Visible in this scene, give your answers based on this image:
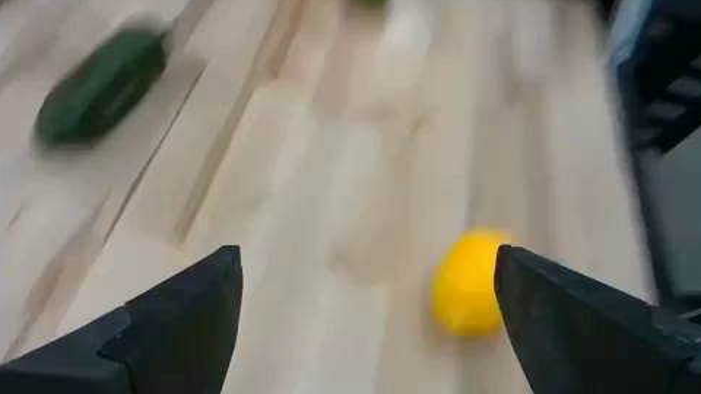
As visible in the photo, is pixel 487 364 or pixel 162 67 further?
pixel 162 67

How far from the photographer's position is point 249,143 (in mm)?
341

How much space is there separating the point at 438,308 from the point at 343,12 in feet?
0.990

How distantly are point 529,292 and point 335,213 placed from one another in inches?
9.31

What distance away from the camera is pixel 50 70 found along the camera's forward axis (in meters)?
0.337

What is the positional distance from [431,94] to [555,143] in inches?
4.51

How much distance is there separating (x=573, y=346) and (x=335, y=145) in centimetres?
28.9

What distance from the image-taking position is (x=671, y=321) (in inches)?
2.84

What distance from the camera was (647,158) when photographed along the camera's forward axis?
1.396ft

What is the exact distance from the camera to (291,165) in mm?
340

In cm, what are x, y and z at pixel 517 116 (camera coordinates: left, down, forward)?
(-14.7, -7.2, 42.1)

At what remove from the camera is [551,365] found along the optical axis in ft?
0.285

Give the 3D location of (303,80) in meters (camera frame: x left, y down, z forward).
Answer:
(0.040, -0.096, 0.387)

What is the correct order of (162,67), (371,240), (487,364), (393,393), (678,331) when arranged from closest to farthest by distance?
(678,331), (393,393), (487,364), (371,240), (162,67)

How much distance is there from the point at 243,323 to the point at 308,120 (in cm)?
16.5

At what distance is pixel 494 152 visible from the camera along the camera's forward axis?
15.36 inches

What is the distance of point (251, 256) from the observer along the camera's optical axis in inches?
11.61

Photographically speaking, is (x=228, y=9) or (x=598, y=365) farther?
(x=228, y=9)

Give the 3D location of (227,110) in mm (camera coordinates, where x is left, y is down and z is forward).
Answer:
(94, -66, 353)

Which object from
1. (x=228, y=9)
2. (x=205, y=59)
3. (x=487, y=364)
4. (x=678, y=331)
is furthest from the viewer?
(x=228, y=9)

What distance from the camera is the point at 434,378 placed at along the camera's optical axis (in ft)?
0.917

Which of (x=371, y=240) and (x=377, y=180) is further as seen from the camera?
(x=377, y=180)

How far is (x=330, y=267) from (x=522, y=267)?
0.215 metres
